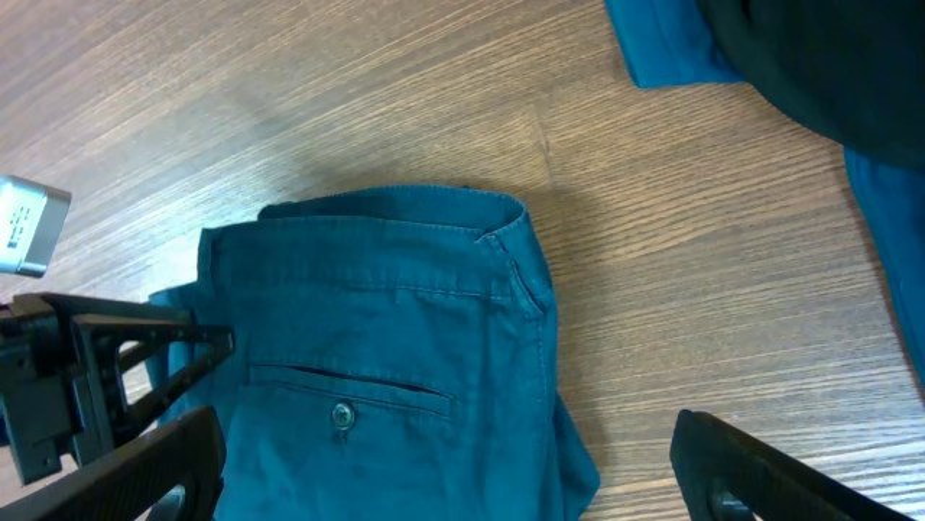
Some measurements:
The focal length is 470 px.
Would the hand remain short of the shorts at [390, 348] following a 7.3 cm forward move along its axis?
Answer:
Yes
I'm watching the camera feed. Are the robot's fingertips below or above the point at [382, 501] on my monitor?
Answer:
Above
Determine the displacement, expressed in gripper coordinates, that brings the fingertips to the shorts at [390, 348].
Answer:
Left 3.8 cm, down 8.1 cm and forward 14.4 cm
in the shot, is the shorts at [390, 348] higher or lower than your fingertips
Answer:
Higher
